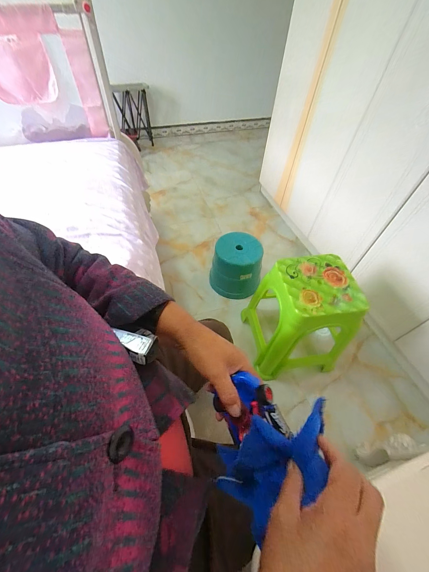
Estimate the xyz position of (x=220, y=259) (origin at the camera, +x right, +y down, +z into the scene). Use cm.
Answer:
(3.1, -13.4, 117.3)

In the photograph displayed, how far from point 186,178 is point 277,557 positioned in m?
2.206

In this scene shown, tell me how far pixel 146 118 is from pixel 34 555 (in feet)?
9.261

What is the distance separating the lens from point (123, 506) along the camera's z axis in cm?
15.3

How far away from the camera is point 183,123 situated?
2.416m

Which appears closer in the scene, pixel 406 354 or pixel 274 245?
pixel 406 354

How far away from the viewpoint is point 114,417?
175 millimetres

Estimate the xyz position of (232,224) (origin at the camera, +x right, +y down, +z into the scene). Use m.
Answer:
(0.132, -0.444, 1.707)

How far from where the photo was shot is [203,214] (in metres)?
1.736

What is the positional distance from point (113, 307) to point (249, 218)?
5.246 ft

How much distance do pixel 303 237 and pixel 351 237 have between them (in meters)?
0.297

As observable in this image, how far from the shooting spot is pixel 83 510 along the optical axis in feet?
0.413

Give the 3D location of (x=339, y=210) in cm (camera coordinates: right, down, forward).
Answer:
(77.0, -46.4, 144.1)

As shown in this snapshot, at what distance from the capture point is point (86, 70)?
3.368ft

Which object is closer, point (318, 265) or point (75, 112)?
point (318, 265)

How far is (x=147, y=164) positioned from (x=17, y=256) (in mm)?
2285

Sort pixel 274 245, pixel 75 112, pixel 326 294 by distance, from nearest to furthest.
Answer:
pixel 326 294 < pixel 75 112 < pixel 274 245

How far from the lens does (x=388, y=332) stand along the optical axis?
3.642 ft

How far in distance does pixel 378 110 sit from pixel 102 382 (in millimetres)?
1574

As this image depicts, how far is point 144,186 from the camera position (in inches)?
55.42

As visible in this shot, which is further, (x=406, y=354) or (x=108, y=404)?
(x=406, y=354)

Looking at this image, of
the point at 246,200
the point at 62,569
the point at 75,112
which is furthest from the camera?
the point at 246,200

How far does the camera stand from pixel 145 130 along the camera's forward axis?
7.684 ft
